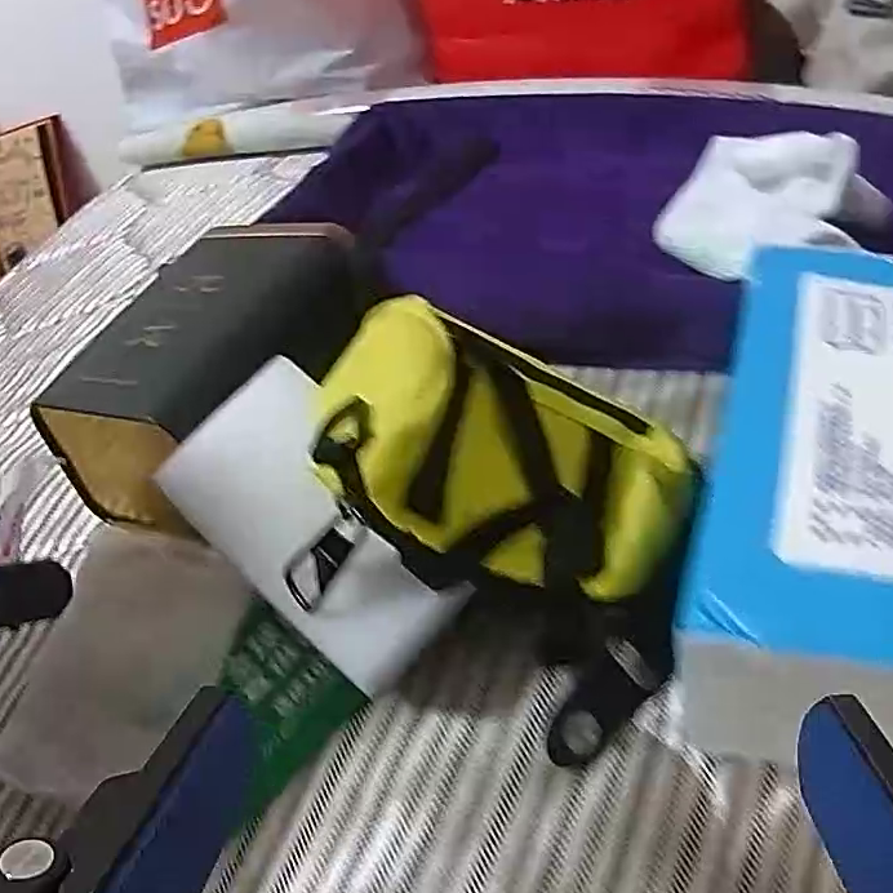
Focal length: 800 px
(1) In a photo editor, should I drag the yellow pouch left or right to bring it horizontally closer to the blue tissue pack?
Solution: right
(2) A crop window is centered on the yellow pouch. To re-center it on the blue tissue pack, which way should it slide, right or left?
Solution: right
